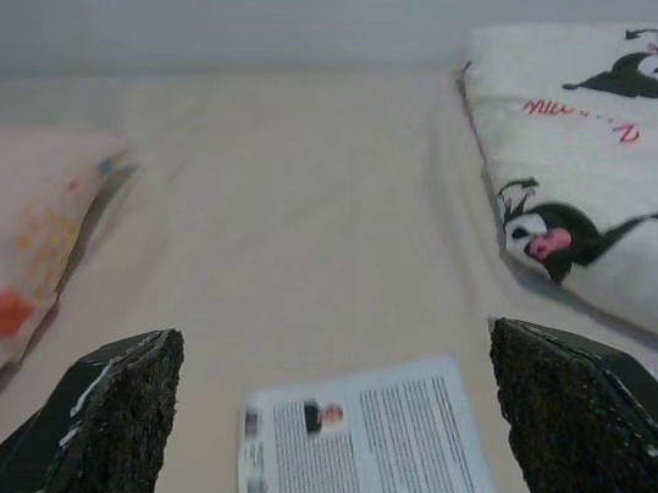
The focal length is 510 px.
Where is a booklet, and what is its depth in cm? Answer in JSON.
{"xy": [369, 457], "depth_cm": 40.6}
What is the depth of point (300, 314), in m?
0.539
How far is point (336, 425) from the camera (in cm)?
42.7
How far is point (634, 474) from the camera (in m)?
0.062
